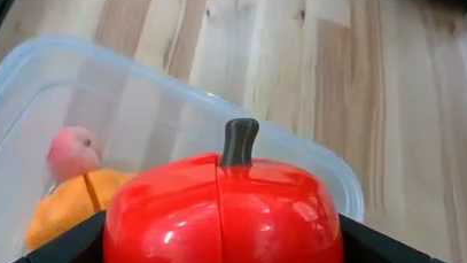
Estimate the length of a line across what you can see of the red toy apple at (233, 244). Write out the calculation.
True span ≈ 5.1 cm
Edge pixels: (104, 244), (341, 244)
Span in the image = 341 - 104 = 237 px
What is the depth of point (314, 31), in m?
0.328
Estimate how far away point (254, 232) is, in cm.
7.1
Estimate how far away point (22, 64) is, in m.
0.173
